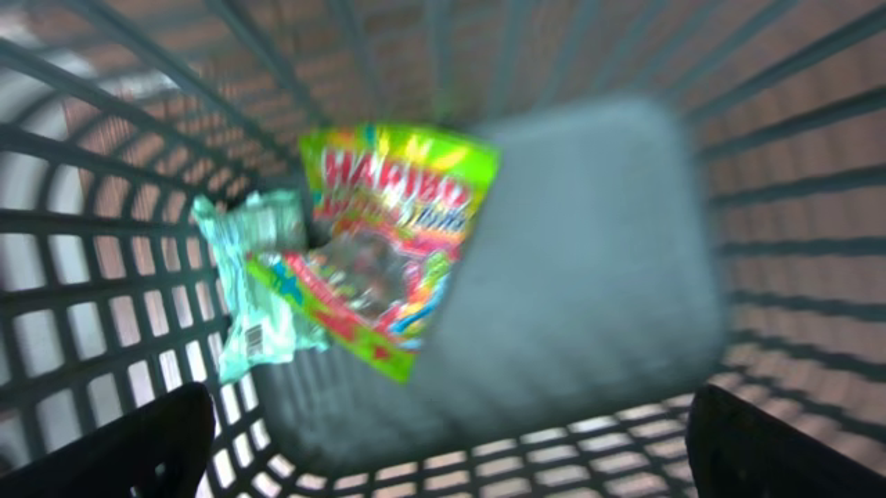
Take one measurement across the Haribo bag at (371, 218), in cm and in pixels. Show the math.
Physical size ≈ 14.8 cm
Edge pixels: (325, 327), (411, 127)
Apparent size = √((411 − 325)² + (327 − 127)²) = 218 px
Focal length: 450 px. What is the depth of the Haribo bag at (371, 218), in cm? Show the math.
Distance from the camera = focal length × physical size ÷ apparent size = 450 × 14.8 ÷ 218 = 30.6 cm
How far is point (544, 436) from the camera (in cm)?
31.9
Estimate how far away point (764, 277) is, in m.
0.295
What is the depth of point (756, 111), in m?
0.265
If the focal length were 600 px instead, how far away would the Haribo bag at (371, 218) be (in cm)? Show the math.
Distance from the camera = focal length × physical size ÷ apparent size = 600 × 14.8 ÷ 218 = 40.7 cm
